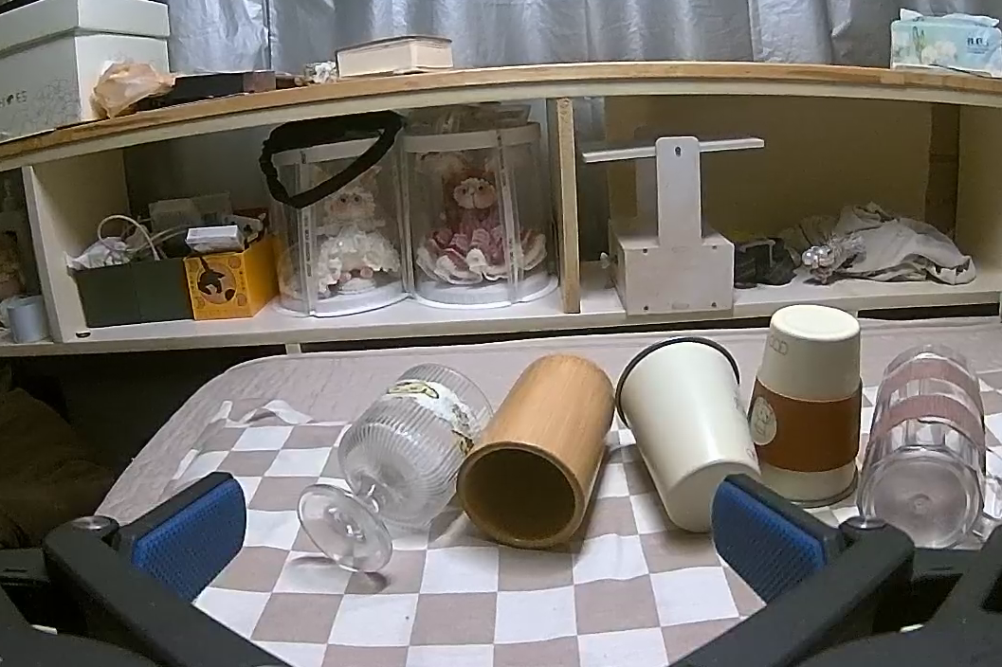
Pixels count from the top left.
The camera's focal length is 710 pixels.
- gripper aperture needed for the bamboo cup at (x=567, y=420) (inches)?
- roughly 2.6 inches
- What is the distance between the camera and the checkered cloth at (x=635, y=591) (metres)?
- Looks like 0.337 metres.
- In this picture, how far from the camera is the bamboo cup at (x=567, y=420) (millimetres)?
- Approximately 391 millimetres.
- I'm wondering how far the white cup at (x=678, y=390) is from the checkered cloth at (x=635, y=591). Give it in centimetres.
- Straight line: 12.3 centimetres.
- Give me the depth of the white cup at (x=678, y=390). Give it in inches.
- It's roughly 15.9 inches from the lens.
